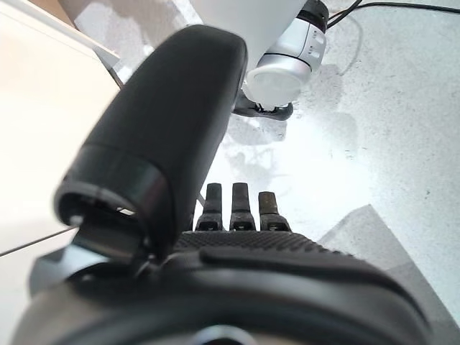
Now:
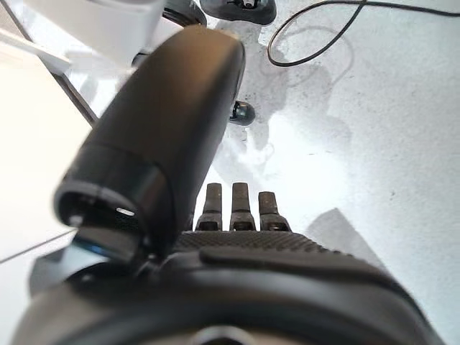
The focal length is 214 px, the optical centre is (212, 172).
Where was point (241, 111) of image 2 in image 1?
[281, 106]
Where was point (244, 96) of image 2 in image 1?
[282, 92]
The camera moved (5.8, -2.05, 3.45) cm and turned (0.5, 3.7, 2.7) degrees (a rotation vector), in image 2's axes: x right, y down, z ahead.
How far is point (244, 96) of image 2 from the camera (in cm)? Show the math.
Same point in image 1: (282, 92)
Lens distortion: small
Corrected for the turn = (282, 92) rotated by (-0.5, -3.7, -2.7) degrees = (263, 93)
Disparity in x = 263 - 244 = 19 px
Pixels from centre = 263 - 212 = 51 px
Depth = (focal length * move right - pixels from centre * move ahead) / disparity = (214 * 5.8 - 51 * 3.45) / 19 = (1241.2 - 175.95) / 19 = 1065.25 / 19 = 56.1 cm
